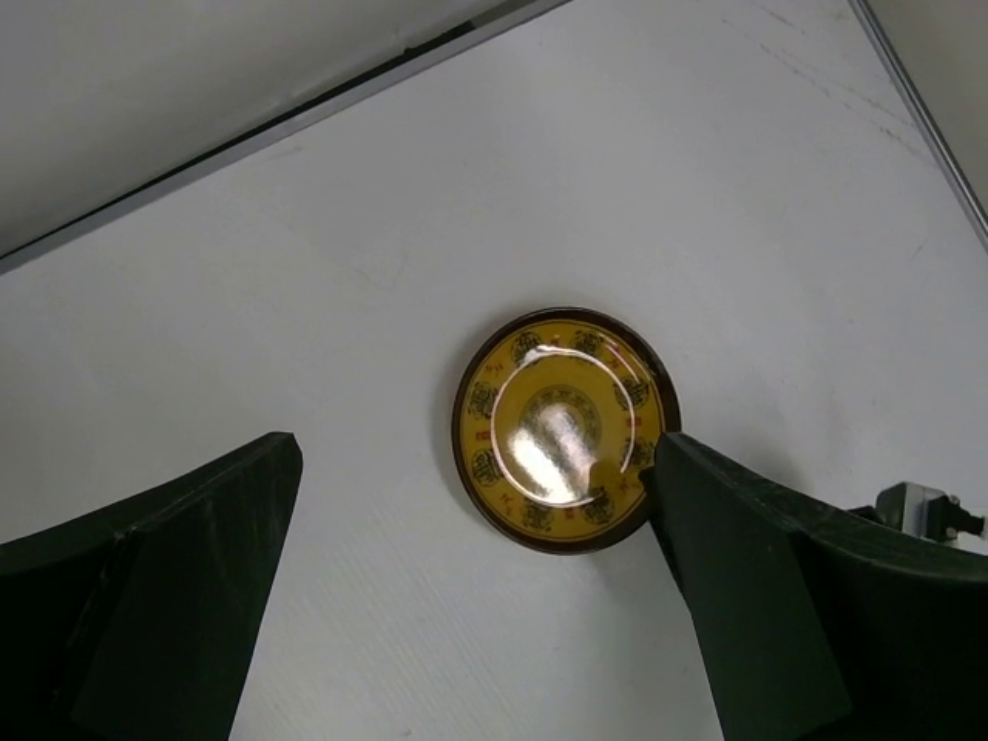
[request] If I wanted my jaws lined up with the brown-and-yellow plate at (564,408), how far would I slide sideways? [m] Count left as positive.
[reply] -0.048
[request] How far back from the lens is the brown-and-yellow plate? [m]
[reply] 0.379
